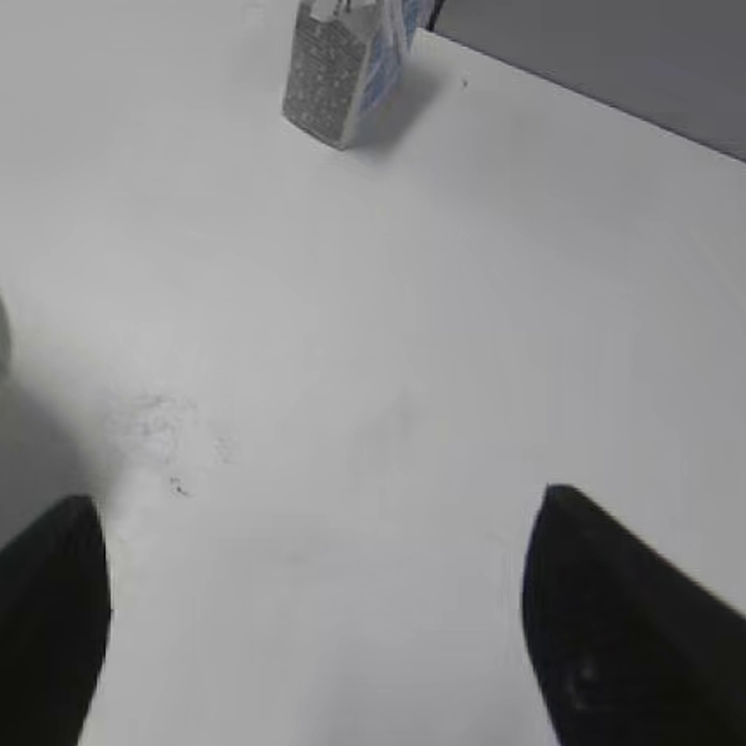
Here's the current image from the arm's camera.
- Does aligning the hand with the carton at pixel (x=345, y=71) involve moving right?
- Yes.
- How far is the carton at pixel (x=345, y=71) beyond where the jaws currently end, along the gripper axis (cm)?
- 31.7 centimetres.
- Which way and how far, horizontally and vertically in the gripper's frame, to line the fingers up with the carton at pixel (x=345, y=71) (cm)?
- Right: 1.7 centimetres and up: 4.2 centimetres.
